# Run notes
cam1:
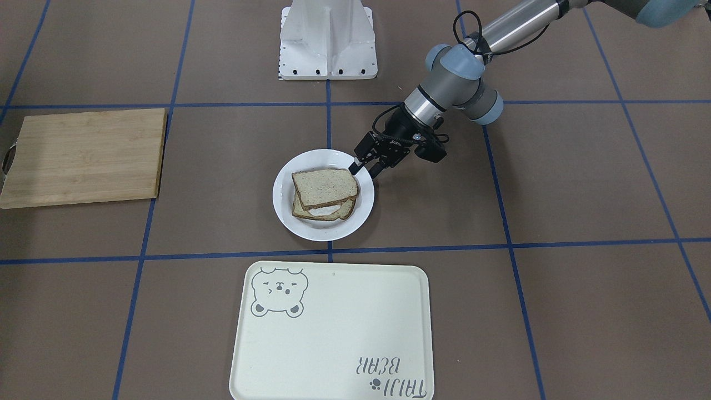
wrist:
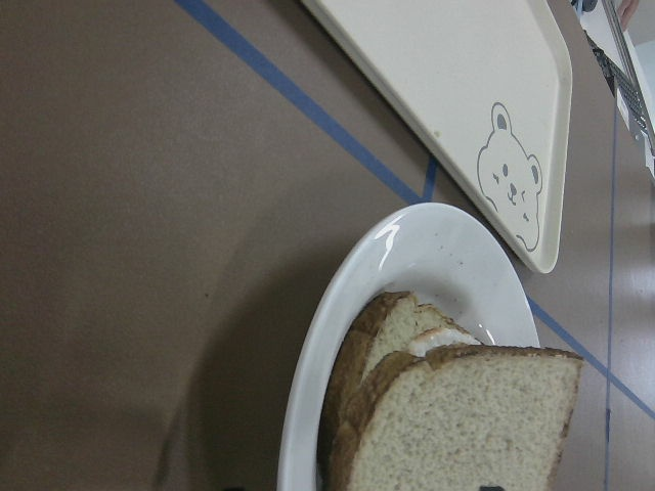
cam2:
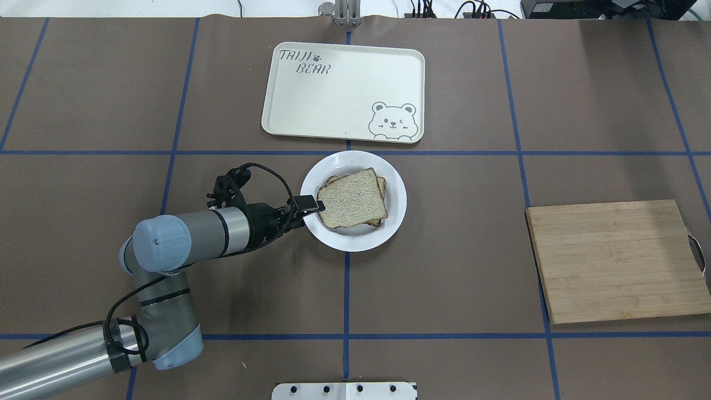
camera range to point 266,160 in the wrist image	8 inches.
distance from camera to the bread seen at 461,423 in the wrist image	7 inches.
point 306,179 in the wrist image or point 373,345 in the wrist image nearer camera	Point 373,345 in the wrist image.
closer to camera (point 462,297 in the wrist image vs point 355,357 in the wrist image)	Point 355,357 in the wrist image.
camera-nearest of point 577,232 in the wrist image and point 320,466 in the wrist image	Point 320,466 in the wrist image.
